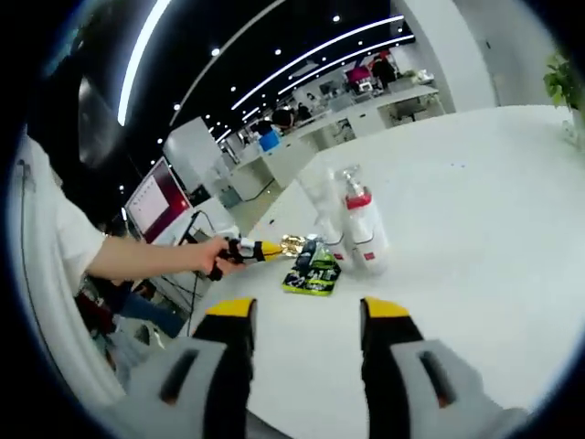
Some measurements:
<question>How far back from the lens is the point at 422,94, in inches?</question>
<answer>59.8 inches.</answer>
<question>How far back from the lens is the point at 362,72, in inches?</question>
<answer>138.6 inches.</answer>
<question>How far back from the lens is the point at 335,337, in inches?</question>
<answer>9.2 inches.</answer>
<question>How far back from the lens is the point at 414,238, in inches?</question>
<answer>11.9 inches.</answer>
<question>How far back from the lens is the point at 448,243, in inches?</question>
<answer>9.9 inches.</answer>
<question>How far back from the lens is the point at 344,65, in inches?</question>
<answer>169.4 inches.</answer>
